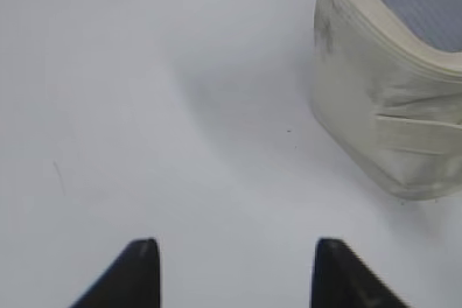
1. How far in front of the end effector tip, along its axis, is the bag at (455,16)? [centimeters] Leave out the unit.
25.2
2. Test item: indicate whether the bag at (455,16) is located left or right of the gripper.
right
